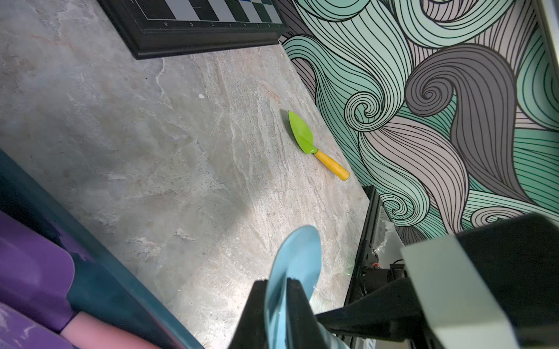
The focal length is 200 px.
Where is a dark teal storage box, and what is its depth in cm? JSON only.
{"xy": [107, 292], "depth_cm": 16.7}
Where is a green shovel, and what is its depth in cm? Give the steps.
Pixel: (301, 131)
Edge pixels: (289, 120), (342, 180)
Apparent span = sqrt((342 - 289)^2 + (180 - 120)^2) = 80 px
Real span ≈ 19.4 cm
Distance from the camera = focal length * real span / apparent span = 200 * 19.4 / 80 = 48.5 cm
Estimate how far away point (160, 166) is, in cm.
23.1
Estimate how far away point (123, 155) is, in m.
0.210
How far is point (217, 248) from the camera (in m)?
0.250
